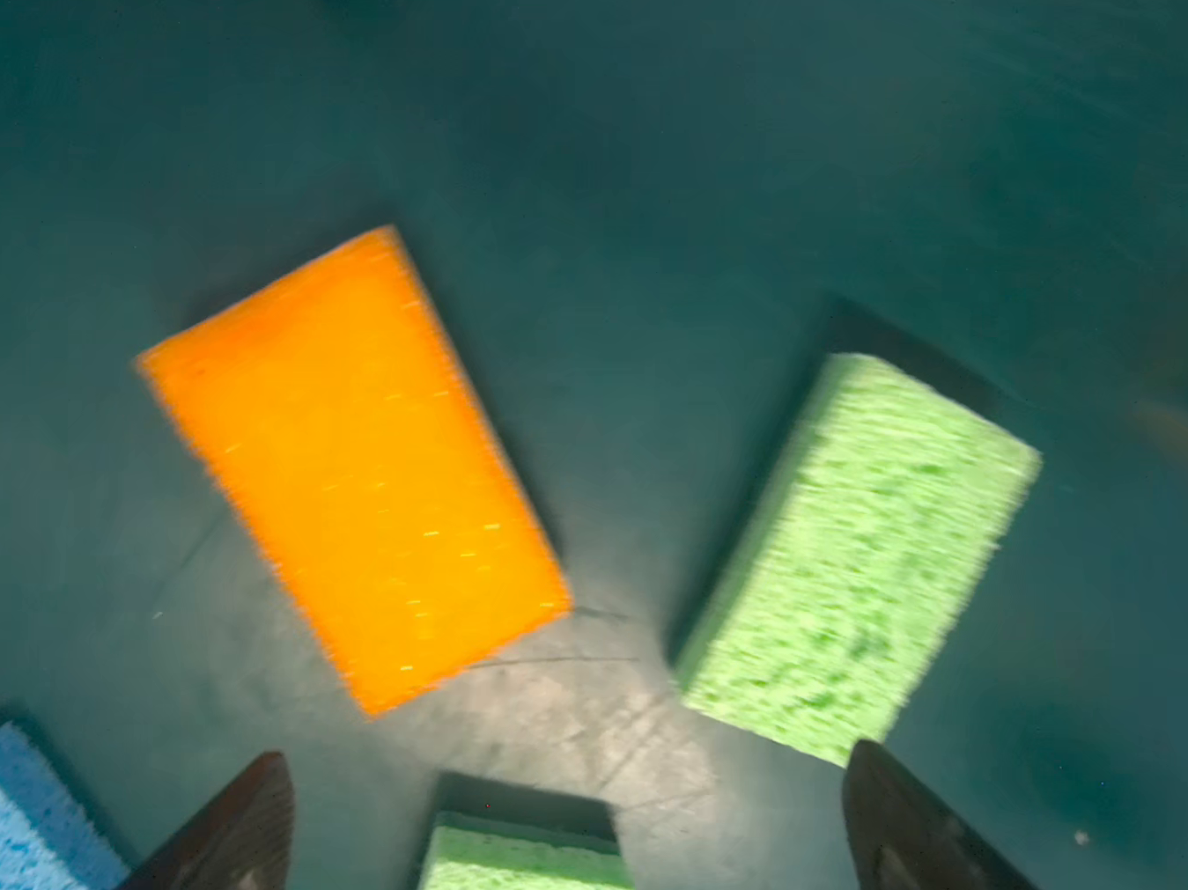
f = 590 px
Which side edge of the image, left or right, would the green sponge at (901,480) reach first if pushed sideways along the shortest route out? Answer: right
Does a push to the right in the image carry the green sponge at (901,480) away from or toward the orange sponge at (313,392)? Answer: away from
